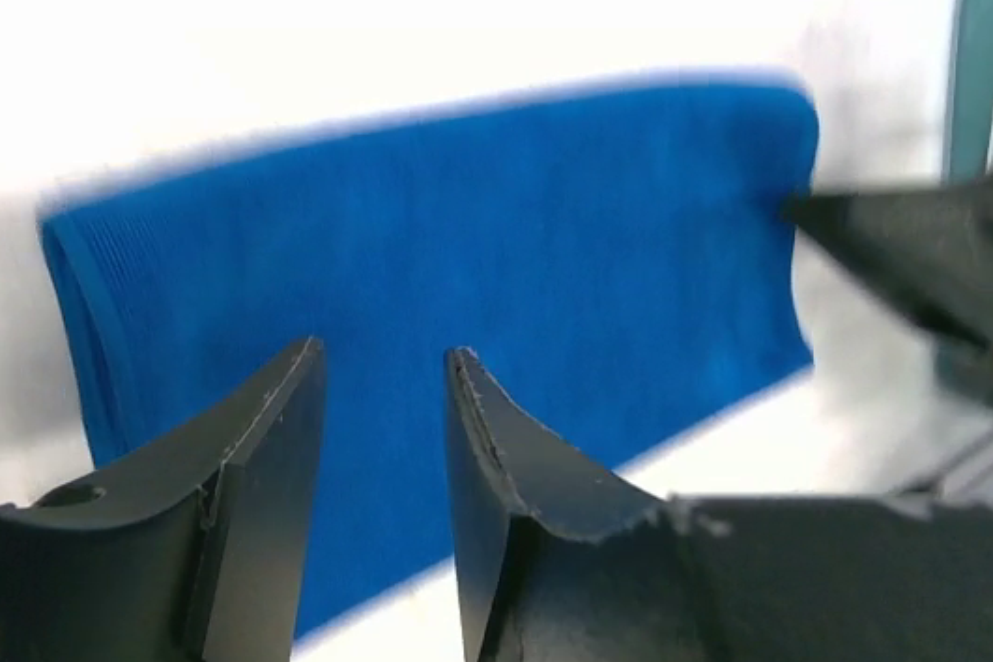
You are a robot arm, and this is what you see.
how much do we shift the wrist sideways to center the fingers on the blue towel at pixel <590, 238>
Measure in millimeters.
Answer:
Around 71 millimeters right.
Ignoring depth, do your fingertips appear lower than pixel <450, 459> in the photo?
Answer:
No.
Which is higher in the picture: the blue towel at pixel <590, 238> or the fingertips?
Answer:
The blue towel at pixel <590, 238> is higher in the picture.
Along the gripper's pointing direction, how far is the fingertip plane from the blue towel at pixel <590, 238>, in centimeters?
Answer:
10.2 centimeters in the pointing direction.
